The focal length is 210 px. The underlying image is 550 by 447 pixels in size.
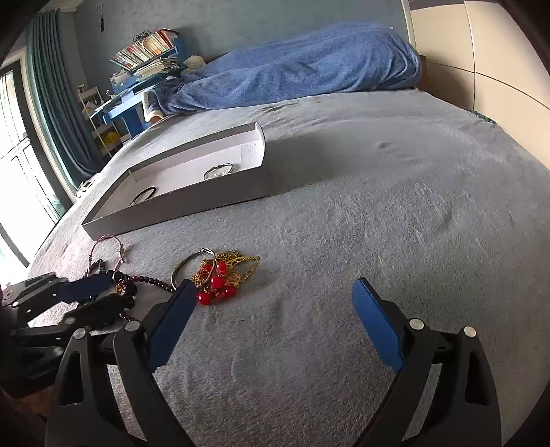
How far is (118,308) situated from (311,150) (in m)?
0.308

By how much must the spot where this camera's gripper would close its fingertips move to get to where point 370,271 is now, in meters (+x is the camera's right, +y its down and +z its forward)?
(0.068, -0.004, 0.006)

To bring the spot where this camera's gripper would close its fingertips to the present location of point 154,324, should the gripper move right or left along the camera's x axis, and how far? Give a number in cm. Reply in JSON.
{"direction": "left", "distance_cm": 4.9}

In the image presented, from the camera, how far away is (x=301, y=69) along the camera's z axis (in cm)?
73.8

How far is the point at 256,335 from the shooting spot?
0.392 feet

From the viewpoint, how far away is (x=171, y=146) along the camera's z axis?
0.529 metres

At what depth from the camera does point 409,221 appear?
0.159 m

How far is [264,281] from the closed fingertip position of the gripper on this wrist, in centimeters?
2.3

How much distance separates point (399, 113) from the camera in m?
0.397

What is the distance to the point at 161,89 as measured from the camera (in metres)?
0.864

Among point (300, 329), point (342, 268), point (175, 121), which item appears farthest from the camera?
point (175, 121)

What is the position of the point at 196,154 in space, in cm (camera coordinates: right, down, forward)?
(-14.5, -13.5, 37.0)

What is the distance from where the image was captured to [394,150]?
0.256 meters

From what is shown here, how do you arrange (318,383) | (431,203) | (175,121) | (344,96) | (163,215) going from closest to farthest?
1. (318,383)
2. (431,203)
3. (163,215)
4. (344,96)
5. (175,121)

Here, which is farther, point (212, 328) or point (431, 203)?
point (431, 203)

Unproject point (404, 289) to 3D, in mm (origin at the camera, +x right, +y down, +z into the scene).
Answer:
(88, 43, 118)

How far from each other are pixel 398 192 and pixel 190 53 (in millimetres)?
1930

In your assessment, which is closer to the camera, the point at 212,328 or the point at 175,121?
the point at 212,328

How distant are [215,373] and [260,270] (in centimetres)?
8.3

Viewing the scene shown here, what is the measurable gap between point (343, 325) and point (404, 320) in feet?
0.160

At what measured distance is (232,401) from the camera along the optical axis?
87 mm

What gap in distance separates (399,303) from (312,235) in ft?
0.292

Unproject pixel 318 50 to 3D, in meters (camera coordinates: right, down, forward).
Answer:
(0.213, -0.818, 0.717)

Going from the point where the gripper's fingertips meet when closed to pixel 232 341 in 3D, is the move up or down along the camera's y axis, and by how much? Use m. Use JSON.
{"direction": "down", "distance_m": 0.037}

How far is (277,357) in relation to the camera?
0.106 meters

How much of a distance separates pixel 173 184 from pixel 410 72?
0.957 meters

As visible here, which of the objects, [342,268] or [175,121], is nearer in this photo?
[342,268]
